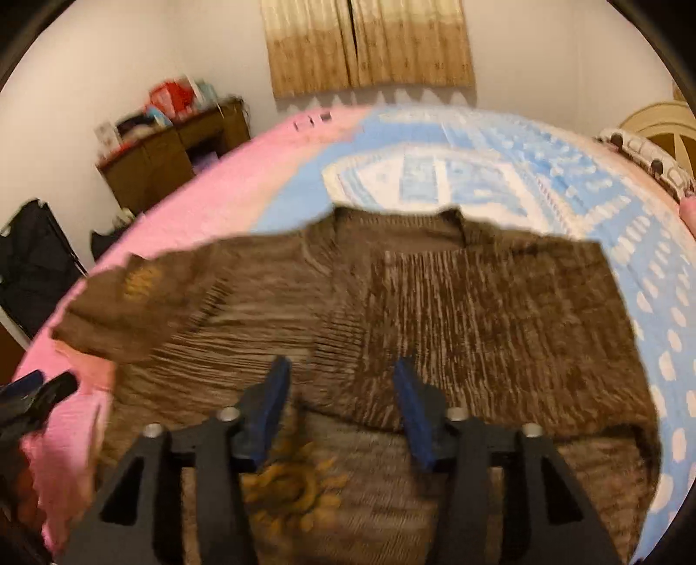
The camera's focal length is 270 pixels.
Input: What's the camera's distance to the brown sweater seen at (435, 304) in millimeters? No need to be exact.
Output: roughly 158 millimetres
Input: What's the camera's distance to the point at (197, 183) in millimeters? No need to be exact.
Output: roughly 454 millimetres
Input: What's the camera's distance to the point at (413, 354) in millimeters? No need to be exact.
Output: roughly 138 millimetres
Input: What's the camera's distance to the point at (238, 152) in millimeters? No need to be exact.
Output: roughly 594 millimetres
